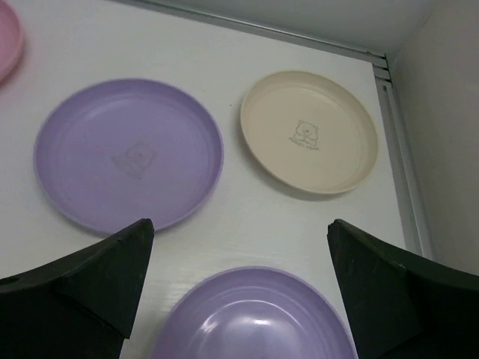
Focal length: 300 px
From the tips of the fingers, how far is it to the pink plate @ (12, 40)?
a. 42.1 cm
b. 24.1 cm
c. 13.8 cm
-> a.
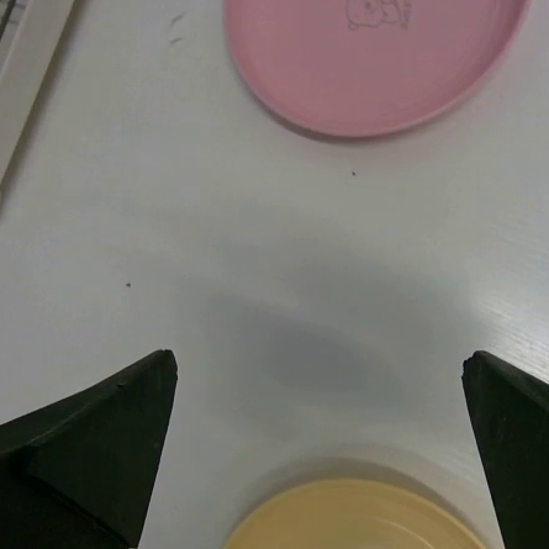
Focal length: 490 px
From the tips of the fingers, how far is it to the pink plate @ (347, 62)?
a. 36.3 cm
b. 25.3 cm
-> b.
